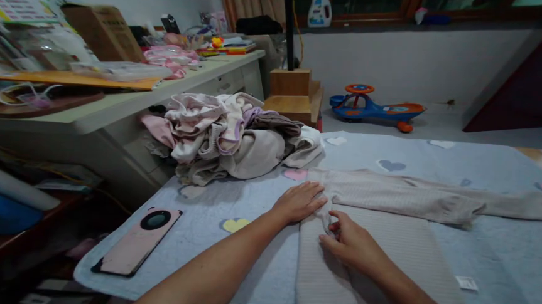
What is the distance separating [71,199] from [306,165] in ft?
2.23

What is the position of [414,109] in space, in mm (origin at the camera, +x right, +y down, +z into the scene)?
(1304, -505, 1744)

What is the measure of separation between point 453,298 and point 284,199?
13.17 inches

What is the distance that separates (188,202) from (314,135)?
401mm

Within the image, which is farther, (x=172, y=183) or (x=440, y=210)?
(x=172, y=183)

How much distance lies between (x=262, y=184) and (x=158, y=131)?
0.30 meters

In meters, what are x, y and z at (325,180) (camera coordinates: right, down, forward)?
(0.145, 0.100, 0.497)

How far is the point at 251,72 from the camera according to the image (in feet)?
4.01

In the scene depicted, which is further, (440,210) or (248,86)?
(248,86)

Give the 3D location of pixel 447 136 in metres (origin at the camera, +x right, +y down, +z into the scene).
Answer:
(1.579, -0.189, 1.649)

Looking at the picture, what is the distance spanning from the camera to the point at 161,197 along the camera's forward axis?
1.642ft

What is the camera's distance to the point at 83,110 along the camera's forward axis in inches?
17.06

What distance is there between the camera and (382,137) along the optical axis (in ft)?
2.25

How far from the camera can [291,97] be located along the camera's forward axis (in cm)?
97.6

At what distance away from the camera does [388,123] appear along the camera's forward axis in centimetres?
186.0

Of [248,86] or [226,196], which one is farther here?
[248,86]

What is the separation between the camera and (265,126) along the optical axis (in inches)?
20.04

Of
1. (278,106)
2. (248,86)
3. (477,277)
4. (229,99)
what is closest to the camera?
(477,277)

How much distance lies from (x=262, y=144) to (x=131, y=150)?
1.044ft

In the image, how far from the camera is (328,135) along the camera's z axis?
755mm

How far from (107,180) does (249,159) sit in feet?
1.55

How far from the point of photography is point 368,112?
1.89 metres

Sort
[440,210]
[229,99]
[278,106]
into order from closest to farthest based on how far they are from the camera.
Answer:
[440,210] → [229,99] → [278,106]
